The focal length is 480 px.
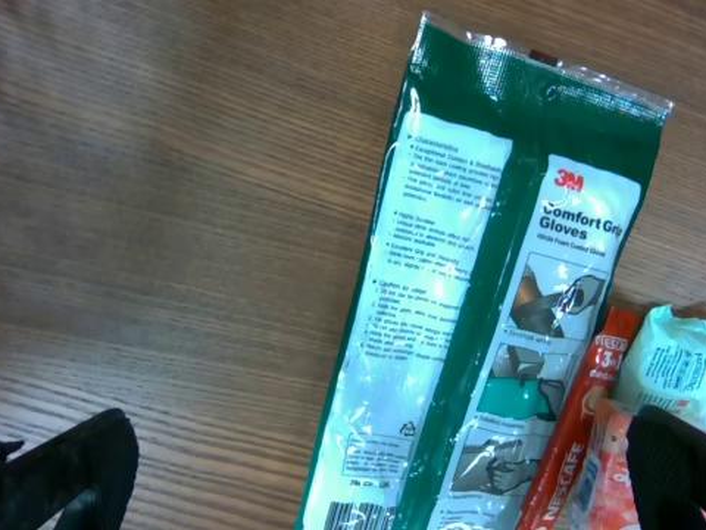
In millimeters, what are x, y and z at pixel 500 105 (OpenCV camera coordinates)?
(69, -75, 219)

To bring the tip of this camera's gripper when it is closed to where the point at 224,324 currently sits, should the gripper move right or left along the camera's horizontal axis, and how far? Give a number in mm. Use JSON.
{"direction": "left", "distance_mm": 69}

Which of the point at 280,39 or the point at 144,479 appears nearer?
the point at 280,39

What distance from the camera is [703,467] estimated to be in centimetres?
6.4

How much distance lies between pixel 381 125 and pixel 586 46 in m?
0.111

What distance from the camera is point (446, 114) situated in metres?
0.217

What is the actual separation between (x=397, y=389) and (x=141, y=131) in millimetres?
172

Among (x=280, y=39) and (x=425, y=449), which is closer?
(x=280, y=39)

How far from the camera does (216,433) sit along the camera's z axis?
0.251 m

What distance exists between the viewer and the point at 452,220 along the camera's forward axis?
0.224 m

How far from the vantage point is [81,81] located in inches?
8.66

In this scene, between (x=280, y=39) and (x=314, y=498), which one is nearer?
(x=280, y=39)

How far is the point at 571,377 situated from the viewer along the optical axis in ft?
0.800

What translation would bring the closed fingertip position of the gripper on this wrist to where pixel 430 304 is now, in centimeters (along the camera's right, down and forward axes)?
(3.2, -1.5, 13.6)

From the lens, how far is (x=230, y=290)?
239mm

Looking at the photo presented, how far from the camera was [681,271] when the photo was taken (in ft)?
0.831

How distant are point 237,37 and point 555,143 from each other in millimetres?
156

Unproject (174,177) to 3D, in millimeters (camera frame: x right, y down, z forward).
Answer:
(-83, -41, 229)

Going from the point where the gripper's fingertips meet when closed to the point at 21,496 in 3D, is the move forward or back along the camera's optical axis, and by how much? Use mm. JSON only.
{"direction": "back", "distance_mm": 27}

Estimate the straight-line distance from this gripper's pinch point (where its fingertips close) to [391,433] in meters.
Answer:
0.156

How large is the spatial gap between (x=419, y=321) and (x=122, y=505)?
162mm

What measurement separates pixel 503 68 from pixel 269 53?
109mm

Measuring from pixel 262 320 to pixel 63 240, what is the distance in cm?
9.8

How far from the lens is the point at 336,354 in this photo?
24.8cm

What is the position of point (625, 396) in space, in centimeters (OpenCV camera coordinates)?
(14.5, 7.0, 24.2)
